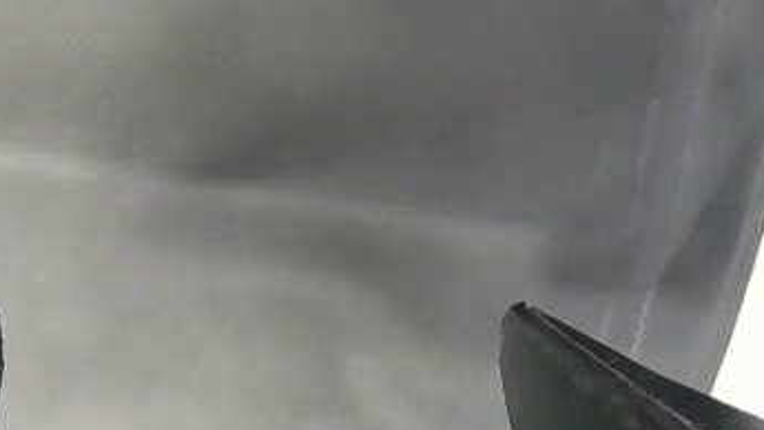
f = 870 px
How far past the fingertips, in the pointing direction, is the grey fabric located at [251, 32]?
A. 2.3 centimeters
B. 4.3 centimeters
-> B
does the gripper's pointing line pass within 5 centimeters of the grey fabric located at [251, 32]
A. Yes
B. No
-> A
